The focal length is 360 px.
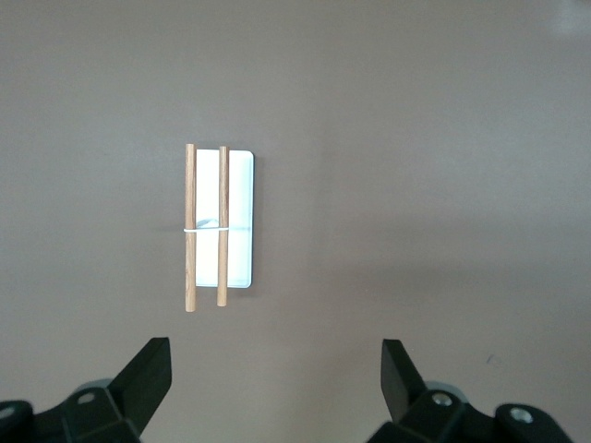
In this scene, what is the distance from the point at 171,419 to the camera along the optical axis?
0.68 meters

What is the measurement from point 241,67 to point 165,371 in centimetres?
56.8

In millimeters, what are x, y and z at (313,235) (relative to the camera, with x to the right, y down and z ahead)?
(27, 18, 640)

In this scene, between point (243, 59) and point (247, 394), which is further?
point (247, 394)

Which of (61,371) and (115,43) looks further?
(61,371)

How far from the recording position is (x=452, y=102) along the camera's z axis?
2.011ft

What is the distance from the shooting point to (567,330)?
0.66 meters

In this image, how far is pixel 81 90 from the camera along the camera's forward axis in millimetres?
614

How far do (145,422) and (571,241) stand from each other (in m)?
0.75

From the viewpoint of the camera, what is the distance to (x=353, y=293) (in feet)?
2.14

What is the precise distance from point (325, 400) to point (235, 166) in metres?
0.47

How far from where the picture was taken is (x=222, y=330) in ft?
2.17

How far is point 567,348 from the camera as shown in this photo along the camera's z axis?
2.172 feet

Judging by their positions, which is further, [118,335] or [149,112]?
[118,335]

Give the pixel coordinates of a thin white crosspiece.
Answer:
[208,227]

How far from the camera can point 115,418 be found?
94 mm

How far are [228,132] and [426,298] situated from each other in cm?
46.3

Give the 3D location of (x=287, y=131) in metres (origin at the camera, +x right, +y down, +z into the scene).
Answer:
(-0.019, -0.163, 0.620)
